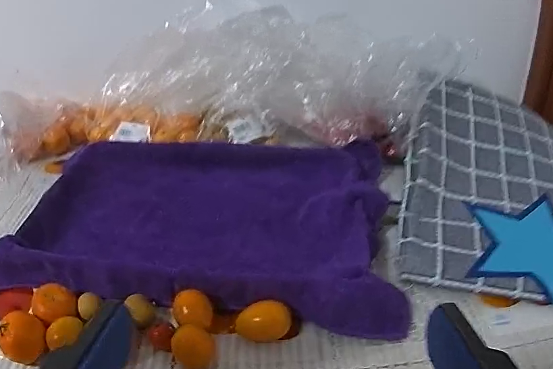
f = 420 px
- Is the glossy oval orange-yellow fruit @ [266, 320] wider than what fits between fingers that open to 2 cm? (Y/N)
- Y.
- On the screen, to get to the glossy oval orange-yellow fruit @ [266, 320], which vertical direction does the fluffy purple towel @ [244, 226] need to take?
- Down.
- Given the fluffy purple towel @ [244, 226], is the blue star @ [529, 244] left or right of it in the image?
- Right.
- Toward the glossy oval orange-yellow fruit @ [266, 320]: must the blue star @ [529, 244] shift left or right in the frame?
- Left.
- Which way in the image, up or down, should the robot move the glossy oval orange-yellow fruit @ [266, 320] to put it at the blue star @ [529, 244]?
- Up.
